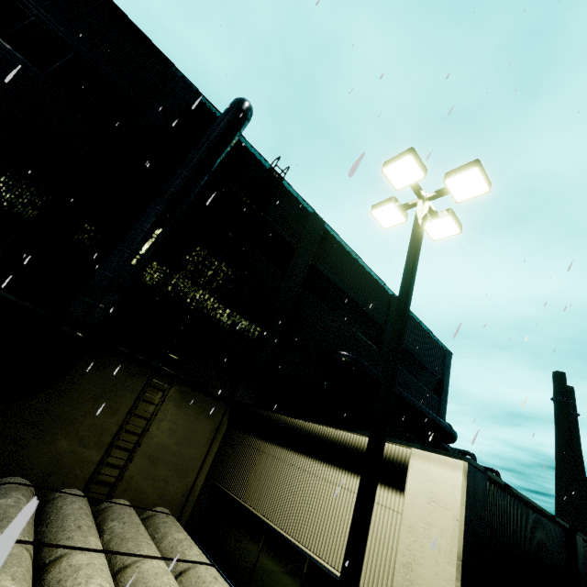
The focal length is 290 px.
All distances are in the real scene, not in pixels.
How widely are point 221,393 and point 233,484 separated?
2903mm

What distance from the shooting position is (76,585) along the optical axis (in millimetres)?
3812

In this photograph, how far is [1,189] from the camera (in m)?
7.80

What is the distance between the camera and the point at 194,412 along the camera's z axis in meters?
10.2

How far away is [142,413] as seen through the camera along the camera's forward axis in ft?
30.0

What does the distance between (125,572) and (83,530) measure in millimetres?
1044

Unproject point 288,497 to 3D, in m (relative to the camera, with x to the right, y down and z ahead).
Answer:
(-0.12, 4.98, 7.16)

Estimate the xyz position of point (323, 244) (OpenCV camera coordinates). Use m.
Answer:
(1.61, -2.64, 15.80)

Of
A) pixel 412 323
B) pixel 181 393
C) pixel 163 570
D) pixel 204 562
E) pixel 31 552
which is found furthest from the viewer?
pixel 412 323

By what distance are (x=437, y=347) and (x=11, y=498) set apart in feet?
77.9

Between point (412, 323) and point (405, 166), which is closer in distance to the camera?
point (405, 166)

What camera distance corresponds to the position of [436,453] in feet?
17.1

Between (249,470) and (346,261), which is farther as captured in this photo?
(346,261)

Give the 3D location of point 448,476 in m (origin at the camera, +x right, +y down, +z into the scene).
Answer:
(2.60, 3.08, 4.94)

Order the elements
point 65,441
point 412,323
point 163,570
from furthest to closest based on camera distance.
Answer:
1. point 412,323
2. point 65,441
3. point 163,570

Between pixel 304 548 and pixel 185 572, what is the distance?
2.38m

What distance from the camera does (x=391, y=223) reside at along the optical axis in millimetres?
7418

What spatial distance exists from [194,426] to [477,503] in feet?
27.4

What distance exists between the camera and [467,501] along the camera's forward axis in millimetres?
4688

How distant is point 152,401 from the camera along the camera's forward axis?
30.8 feet

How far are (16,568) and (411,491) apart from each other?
5.74 metres

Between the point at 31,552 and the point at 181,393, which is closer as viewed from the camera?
the point at 31,552

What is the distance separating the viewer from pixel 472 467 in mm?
4996
